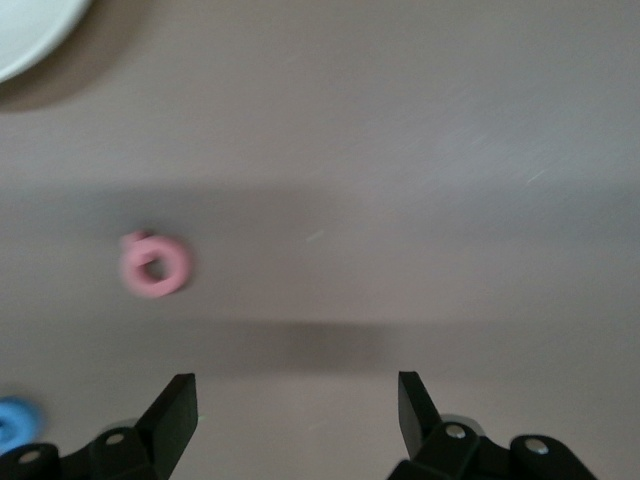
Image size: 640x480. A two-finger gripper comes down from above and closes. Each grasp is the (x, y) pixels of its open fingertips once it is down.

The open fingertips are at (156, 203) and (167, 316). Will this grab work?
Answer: Yes

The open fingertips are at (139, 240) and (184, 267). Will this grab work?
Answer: No

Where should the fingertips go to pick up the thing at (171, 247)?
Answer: [[133, 210], [180, 308]]

